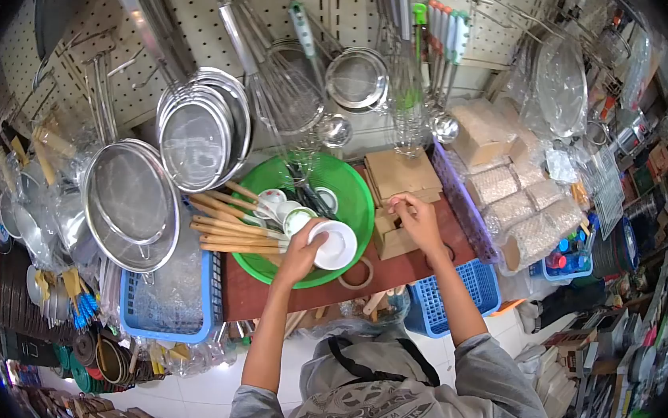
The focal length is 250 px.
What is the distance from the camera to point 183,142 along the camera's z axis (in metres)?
0.30

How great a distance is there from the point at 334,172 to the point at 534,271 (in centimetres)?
93.4

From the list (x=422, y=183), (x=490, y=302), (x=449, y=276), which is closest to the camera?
(x=449, y=276)

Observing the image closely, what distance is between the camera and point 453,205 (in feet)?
2.26

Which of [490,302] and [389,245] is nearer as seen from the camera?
[389,245]

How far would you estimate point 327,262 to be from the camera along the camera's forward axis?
448 mm

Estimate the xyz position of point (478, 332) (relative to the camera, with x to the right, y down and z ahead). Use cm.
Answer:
(27.0, 23.3, 35.8)

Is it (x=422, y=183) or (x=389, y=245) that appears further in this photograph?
(x=422, y=183)

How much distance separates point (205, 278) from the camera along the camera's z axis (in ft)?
1.59

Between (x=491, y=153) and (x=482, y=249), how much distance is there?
0.26 meters

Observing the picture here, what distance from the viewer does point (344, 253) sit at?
1.471 ft

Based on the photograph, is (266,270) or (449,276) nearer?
(449,276)

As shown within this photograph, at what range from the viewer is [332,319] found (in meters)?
0.96

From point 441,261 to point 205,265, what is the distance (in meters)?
0.51

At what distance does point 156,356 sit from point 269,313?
867 mm

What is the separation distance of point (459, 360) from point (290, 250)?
1.226ft

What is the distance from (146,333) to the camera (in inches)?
15.76

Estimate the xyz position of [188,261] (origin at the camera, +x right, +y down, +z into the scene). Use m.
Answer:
(-0.424, 0.152, 0.610)

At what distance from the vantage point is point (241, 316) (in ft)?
1.87

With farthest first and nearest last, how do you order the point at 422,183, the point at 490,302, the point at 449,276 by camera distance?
1. the point at 490,302
2. the point at 422,183
3. the point at 449,276

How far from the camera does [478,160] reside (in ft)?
1.73

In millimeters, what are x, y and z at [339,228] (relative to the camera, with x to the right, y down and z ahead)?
(10, 37, 457)

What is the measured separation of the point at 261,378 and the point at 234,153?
0.38 metres
